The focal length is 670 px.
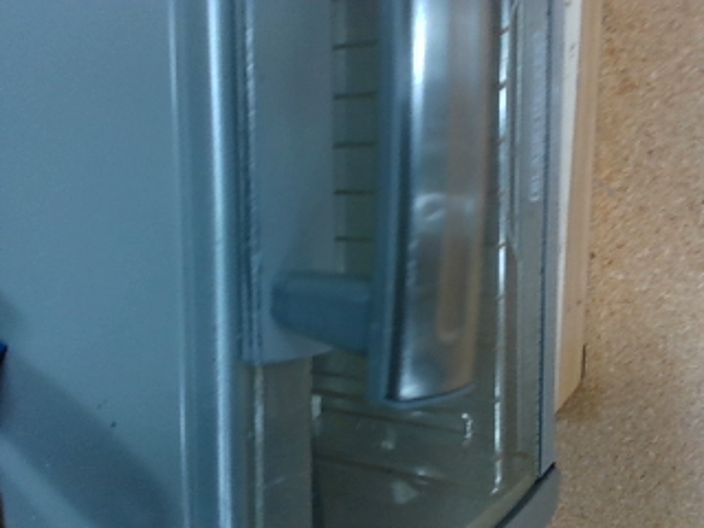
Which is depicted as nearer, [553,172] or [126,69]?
[126,69]

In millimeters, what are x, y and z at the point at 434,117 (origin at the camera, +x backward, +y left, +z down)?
(-109, -11, -23)

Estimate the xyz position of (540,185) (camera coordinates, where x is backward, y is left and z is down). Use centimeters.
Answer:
(-26.6, -7.0, -3.0)

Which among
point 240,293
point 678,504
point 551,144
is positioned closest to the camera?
point 240,293

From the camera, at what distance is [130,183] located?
0.151 metres

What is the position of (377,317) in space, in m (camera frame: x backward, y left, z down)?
(-0.116, -0.002, 0.010)

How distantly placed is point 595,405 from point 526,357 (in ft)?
0.358

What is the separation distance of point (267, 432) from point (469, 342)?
0.184 feet

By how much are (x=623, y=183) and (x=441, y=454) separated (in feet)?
0.559

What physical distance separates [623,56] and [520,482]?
0.691ft

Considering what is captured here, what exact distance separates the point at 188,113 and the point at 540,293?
0.571 ft

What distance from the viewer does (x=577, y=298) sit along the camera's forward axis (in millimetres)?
330

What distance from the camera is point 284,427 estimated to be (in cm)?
15.5

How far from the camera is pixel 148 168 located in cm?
14.8

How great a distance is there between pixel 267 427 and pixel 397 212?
6.7cm

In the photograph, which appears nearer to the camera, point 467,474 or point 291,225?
point 291,225

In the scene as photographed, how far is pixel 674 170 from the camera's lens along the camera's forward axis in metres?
0.324

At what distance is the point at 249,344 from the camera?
5.74 inches

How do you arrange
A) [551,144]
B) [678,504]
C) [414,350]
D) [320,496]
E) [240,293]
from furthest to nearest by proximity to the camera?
[678,504] > [551,144] > [320,496] > [240,293] > [414,350]

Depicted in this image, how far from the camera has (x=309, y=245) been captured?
0.151 metres

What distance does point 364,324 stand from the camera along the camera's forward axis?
0.122 meters

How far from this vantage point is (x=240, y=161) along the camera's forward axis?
0.466ft

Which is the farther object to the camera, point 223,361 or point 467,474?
point 467,474
